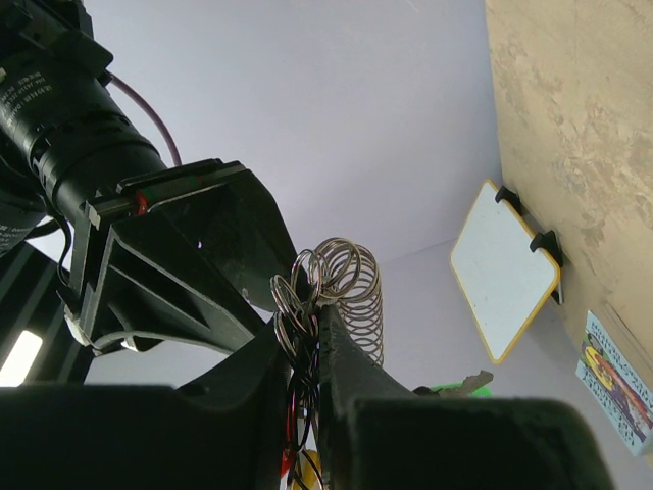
Work out how far the point at 463,114 is from the point at 237,150. Answer in centimeters. Digits only.
=> 42.1
Please give distance of the point at 58,41 from the point at 607,41. Answer in centimeters. Digits only.
=> 39.5
depth of the point at 21,175
Answer in centimeters. Digits only.
=> 21.5
